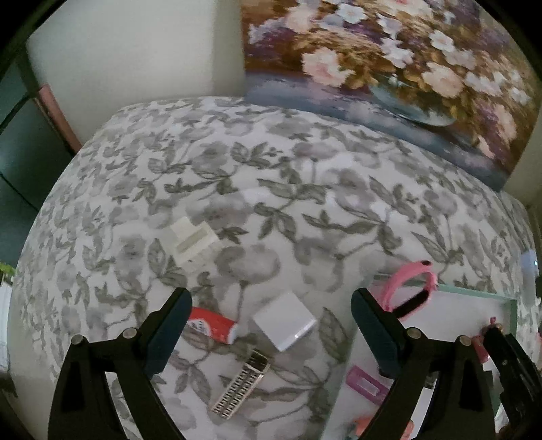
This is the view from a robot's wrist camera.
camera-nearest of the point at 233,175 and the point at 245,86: point at 233,175
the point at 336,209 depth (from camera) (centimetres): 23.4
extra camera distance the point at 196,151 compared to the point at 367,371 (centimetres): 15.1
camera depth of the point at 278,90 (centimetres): 31.7
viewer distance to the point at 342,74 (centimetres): 25.2
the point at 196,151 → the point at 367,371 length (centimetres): 37.1
